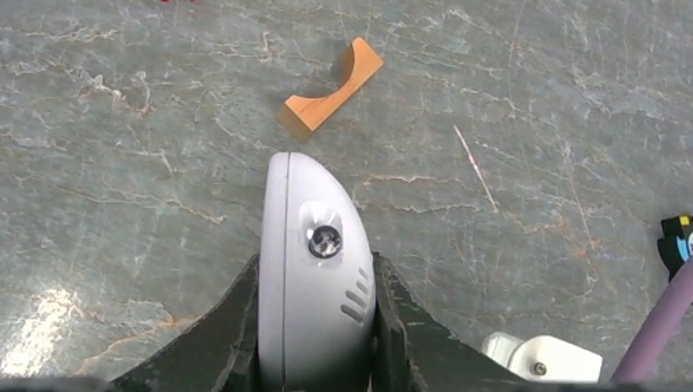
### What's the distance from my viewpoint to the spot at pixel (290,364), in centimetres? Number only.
10.2

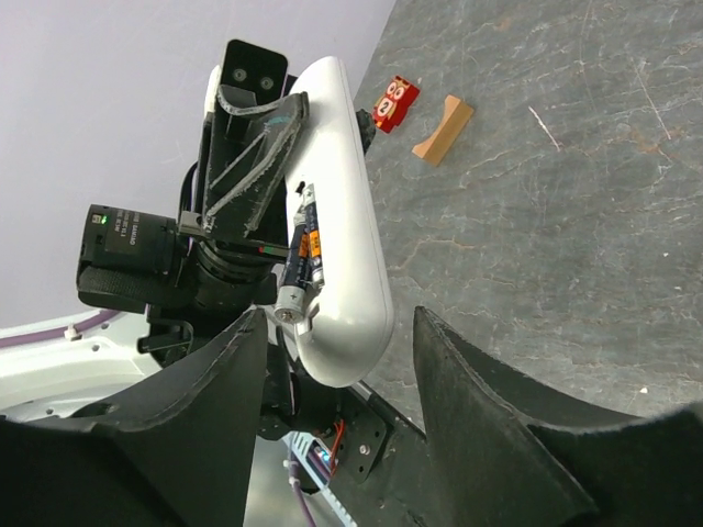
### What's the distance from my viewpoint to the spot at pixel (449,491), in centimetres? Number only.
9.7

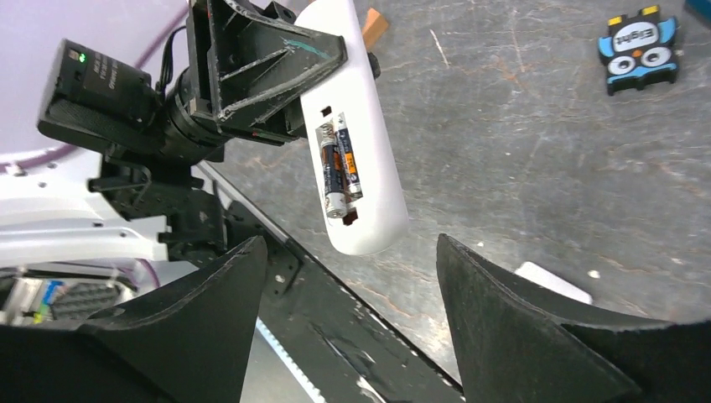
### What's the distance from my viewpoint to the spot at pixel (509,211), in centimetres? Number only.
35.5

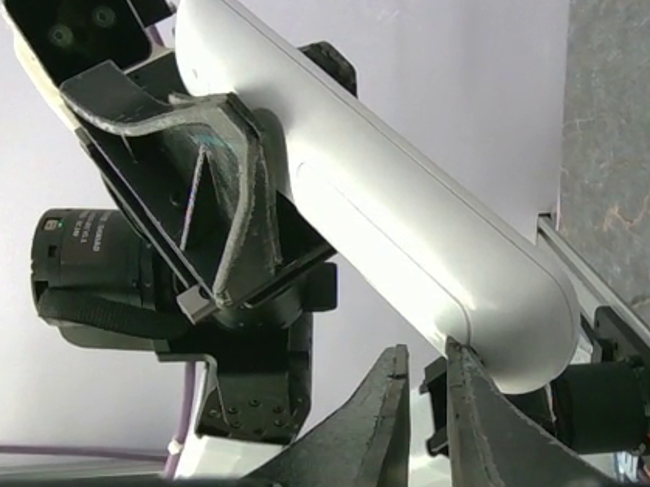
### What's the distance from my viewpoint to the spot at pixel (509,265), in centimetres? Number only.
13.7

